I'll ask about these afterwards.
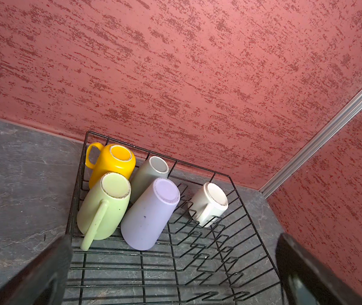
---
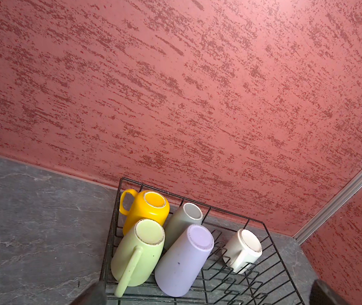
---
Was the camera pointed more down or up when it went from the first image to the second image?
up
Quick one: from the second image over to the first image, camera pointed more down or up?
down
